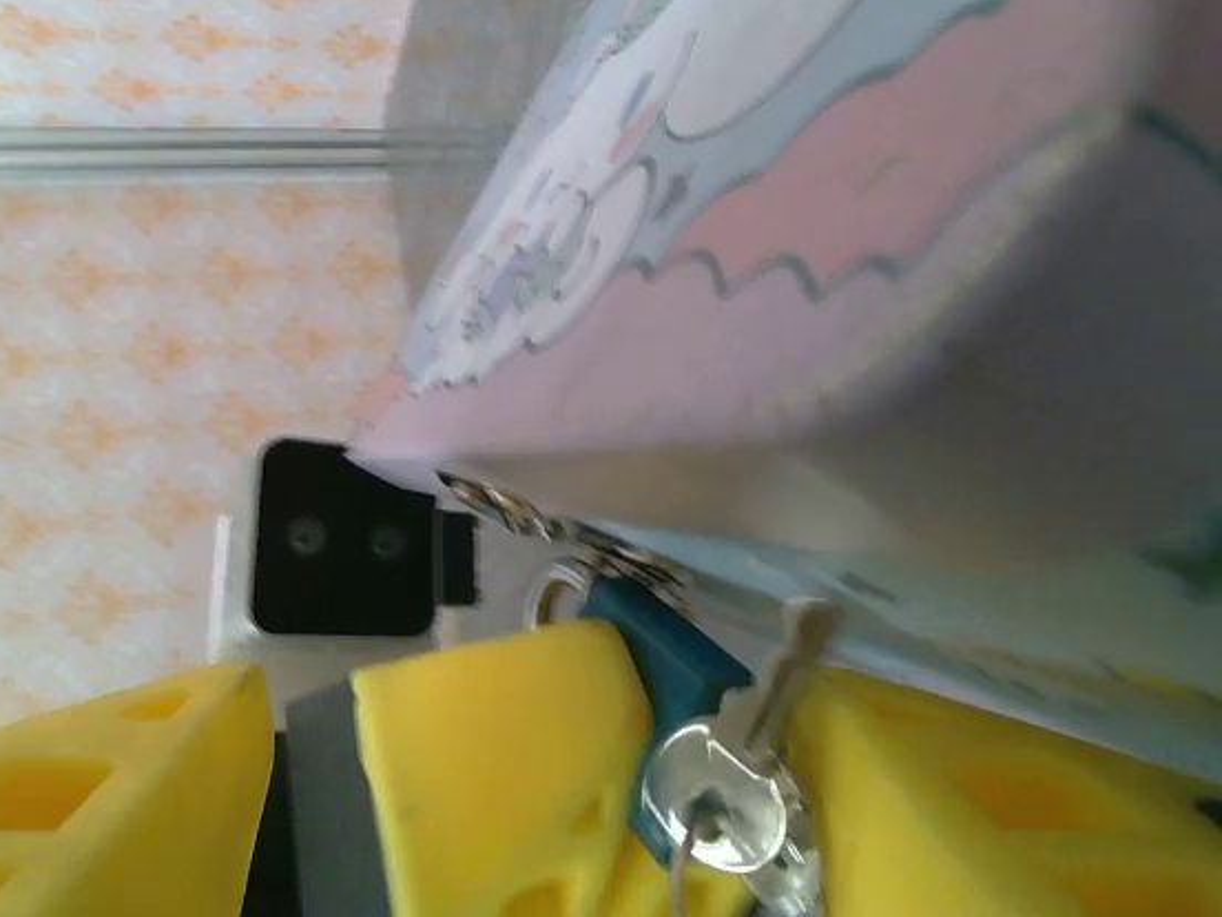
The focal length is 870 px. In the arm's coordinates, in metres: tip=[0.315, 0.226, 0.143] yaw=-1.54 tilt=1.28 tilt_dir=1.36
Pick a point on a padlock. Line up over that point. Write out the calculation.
Padlock: at (674, 678)
Going straight down, the gripper lands at: (626, 685)
Error right in the picture: about 0.001 m
Error up in the picture: about 0.001 m
Picture right, in the arm's axes = (cos(yaw), sin(yaw)) = (cos(-1.54), sin(-1.54)) = (0.031, -1.000)
Picture up, in the arm's axes = (-sin(yaw), cos(yaw)) = (1.000, 0.031)
Move = error right * picture right + error up * picture up = 0.001 * (0.031, -1.000) + 0.001 * (1.000, 0.031) = (0.001, -0.001) m
New position = tip + move = (0.315, 0.226) + (0.001, -0.001) = (0.316, 0.225) m
Length of the move = sqrt(0.001^2 + (-0.001)^2) = 0.001 m
Lined up before moving (within 0.02 m)? 0.001 < 0.02, so yes
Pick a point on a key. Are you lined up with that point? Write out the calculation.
Key: at (718, 789)
Going straight down, the gripper lands at: (626, 685)
Error right in the picture: about 0.009 m
Error up in the picture: about -0.007 m
Picture right, in the arm's axes = (cos(yaw), sin(yaw)) = (cos(-1.54), sin(-1.54)) = (0.031, -1.000)
Picture up, in the arm's axes = (-sin(yaw), cos(yaw)) = (1.000, 0.031)
Move = error right * picture right + error up * picture up = 0.009 * (0.031, -1.000) + (-0.007) * (1.000, 0.031) = (-0.007, -0.009) m
New position = tip + move = (0.315, 0.226) + (-0.007, -0.009) = (0.308, 0.217) m
Length of the move = sqrt((-0.007)^2 + (-0.009)^2) = 0.011 m
Lined up (within 0.02 m)? 0.011 < 0.02, so yes
